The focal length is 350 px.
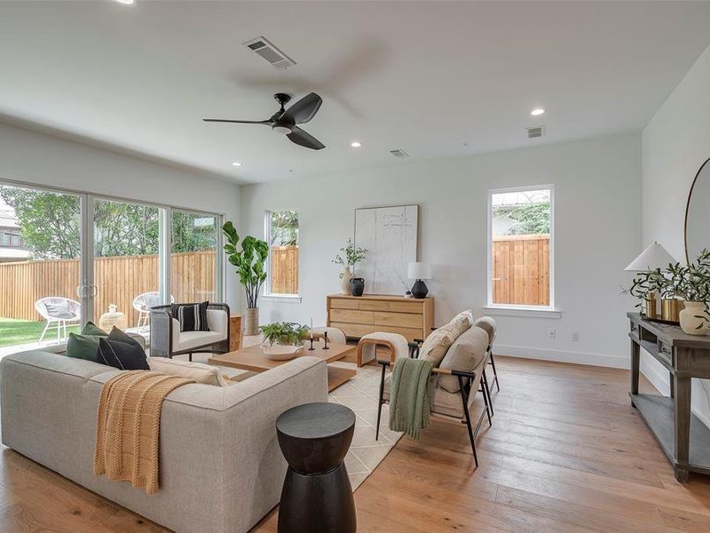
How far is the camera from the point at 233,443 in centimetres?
157

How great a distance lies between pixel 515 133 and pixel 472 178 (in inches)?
38.4

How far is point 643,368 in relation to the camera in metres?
4.01

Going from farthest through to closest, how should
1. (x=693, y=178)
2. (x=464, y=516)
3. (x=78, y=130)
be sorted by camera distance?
(x=78, y=130), (x=693, y=178), (x=464, y=516)

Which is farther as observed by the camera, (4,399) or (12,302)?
(12,302)

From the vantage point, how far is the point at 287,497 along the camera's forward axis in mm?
1586

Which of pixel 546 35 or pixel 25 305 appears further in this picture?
pixel 25 305

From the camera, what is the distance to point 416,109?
3558 millimetres

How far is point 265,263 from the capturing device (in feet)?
22.9

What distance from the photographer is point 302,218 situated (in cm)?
650

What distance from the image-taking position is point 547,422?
2822mm

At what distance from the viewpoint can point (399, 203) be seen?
220 inches

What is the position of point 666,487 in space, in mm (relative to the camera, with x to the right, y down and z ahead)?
(1800, 1275, 1972)

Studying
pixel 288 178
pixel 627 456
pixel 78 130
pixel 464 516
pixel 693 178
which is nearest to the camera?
pixel 464 516

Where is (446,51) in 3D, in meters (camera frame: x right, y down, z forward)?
(0.68, -1.57, 2.57)

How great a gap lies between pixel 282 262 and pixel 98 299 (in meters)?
2.86

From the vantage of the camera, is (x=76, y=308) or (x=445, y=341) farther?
(x=76, y=308)

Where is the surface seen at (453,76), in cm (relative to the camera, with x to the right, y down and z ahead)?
(82, -157, 291)

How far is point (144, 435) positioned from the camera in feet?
5.47

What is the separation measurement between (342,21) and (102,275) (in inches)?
181

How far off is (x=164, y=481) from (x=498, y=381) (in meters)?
3.25

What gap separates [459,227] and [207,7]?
393 cm

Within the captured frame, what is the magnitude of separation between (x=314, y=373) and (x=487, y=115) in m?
3.17
